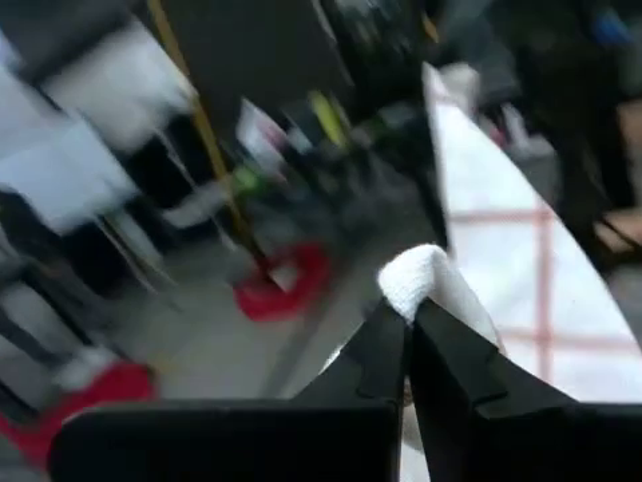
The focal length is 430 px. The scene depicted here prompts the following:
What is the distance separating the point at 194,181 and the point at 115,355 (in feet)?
4.46

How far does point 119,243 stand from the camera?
3.88 m

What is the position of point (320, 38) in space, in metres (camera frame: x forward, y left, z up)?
(2.646, -0.001, 1.232)

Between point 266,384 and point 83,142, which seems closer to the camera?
point 266,384

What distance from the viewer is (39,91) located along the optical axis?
325.6 cm

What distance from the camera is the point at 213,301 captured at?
11.407 ft

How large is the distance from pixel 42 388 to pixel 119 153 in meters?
1.79

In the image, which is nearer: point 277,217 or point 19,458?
point 19,458

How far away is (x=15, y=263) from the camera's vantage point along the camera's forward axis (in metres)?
3.07

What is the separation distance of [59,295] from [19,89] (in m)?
1.47

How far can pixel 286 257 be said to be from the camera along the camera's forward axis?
3.29m

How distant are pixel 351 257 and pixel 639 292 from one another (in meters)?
2.36

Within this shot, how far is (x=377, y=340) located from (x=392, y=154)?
2533 millimetres

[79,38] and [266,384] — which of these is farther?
[79,38]

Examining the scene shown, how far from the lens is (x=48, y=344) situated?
3387mm

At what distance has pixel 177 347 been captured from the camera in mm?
3098

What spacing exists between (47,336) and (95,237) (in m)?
0.85

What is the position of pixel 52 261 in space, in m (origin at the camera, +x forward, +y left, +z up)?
(3.268, 1.900, -0.149)

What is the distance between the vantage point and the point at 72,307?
11.315 feet

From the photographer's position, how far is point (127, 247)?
12.773 feet

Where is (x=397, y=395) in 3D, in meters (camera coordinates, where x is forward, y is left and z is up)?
(0.061, -0.011, -0.022)
